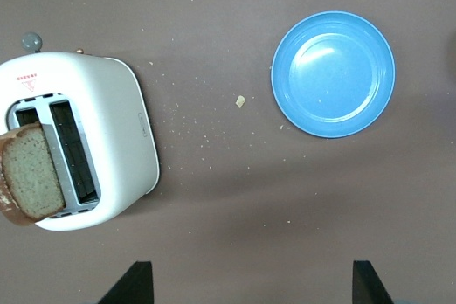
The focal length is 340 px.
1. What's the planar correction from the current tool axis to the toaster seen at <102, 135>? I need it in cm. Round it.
Move the gripper 20 cm to the left and 5 cm up.
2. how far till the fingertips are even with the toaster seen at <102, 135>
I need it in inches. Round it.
The toaster seen at <102, 135> is 10 in ahead.
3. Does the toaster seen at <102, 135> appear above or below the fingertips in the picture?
The toaster seen at <102, 135> appears above the fingertips in the picture.
